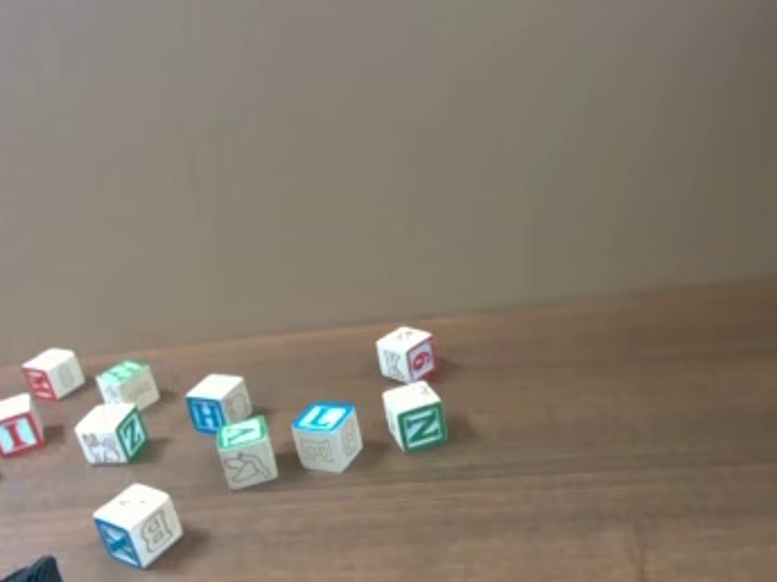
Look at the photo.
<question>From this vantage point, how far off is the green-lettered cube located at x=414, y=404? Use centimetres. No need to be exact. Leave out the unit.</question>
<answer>45</answer>
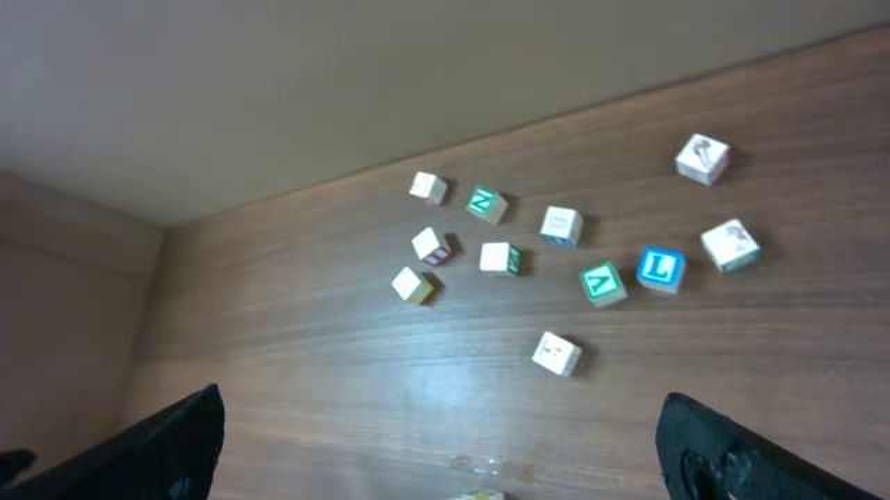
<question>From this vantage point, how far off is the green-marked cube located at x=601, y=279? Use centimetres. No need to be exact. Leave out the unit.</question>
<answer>41</answer>
